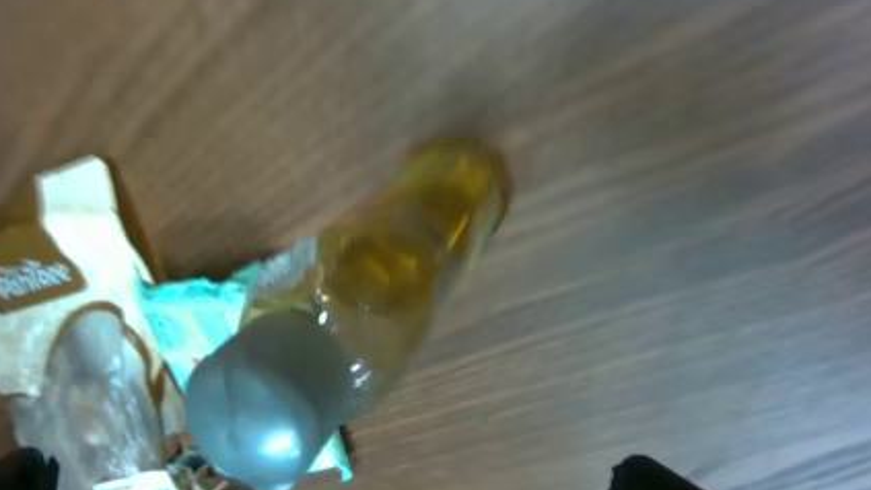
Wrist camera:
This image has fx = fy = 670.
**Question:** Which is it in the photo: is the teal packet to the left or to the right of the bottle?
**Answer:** left

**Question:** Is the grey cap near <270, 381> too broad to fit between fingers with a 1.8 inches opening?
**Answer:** no

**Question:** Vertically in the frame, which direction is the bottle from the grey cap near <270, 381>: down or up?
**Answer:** up

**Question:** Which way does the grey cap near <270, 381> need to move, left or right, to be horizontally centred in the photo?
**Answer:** right

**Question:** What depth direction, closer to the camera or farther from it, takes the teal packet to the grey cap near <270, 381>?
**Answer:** closer

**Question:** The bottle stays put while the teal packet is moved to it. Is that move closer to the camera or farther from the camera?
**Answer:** closer

